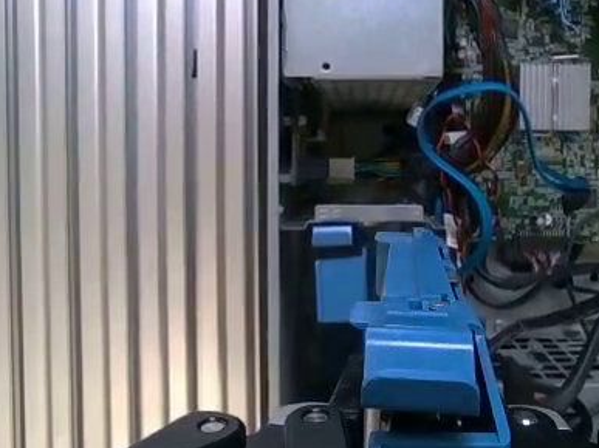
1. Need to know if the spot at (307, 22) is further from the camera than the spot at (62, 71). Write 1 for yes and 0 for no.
0
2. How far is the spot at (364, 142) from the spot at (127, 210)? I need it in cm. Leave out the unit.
16.0
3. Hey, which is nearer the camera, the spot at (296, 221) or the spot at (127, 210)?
spot at (296, 221)
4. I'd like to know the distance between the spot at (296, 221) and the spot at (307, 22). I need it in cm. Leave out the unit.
8.1
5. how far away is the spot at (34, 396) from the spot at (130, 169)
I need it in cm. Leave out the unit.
16.1
